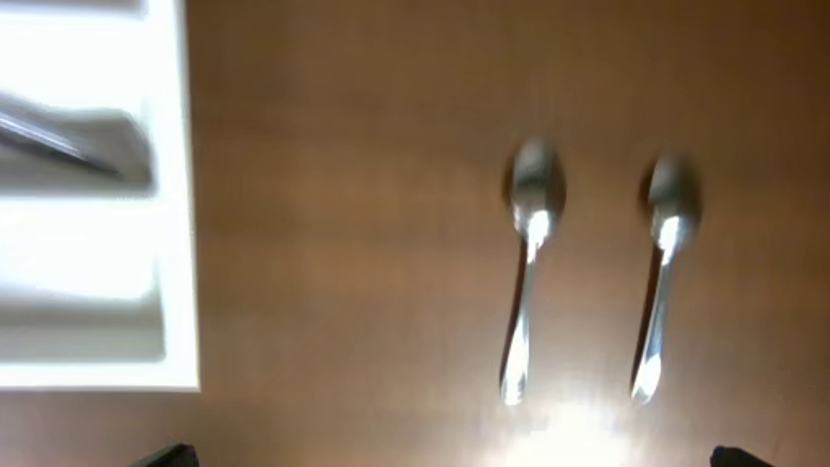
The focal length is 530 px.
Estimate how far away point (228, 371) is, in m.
0.39
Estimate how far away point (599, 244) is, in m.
0.40
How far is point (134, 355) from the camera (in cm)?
33.5
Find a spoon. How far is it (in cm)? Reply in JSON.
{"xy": [674, 207], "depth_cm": 39.3}
